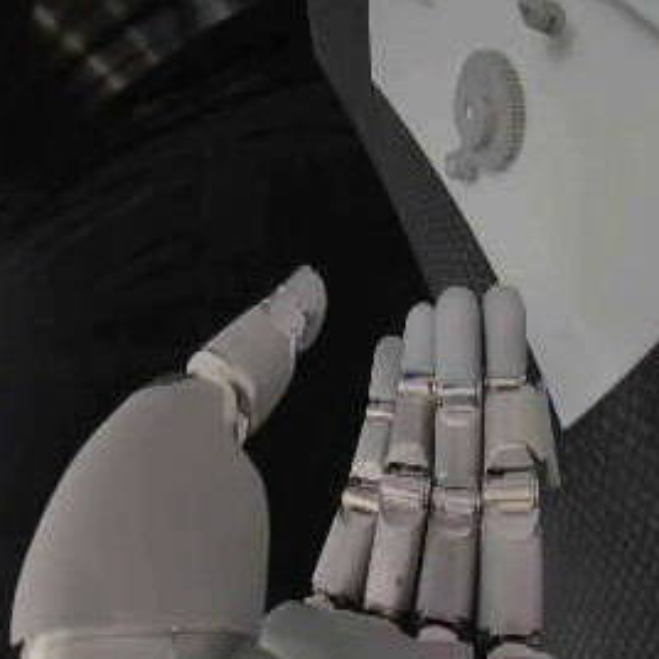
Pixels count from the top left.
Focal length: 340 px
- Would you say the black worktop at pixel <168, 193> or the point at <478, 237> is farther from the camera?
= black worktop at pixel <168, 193>
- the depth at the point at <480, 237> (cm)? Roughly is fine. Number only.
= 26
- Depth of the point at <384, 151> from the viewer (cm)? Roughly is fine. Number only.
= 47
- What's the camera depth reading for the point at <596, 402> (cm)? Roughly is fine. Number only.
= 15
